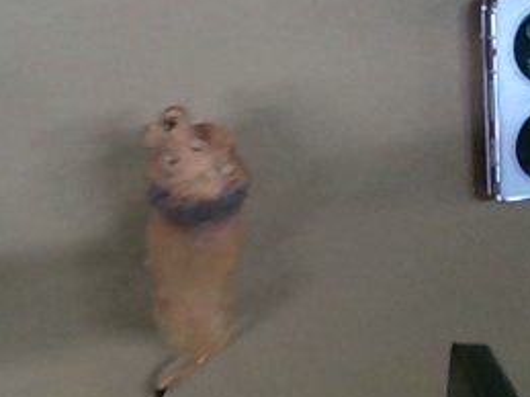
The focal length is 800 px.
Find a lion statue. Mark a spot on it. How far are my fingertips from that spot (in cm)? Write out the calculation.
Where the fingertips would meet: at (216, 390), depth: about 16.4 cm
Lion statue: at (189, 246), depth: about 26.0 cm
Forward = object depth - fingertip depth = 26.0 - 16.4 = 9.6 cm
Right of the fingertips: about -1.5 cm
Down from the fingertips: about -1.1 cm
Total distance = sqrt(forward^2 + right^2 + down^2) = sqrt(9.6^2 + (-1.5)^2 + (-1.1)^2) = 9.8 cm
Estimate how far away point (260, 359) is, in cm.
32.8
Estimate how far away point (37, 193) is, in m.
0.301
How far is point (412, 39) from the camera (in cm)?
31.5
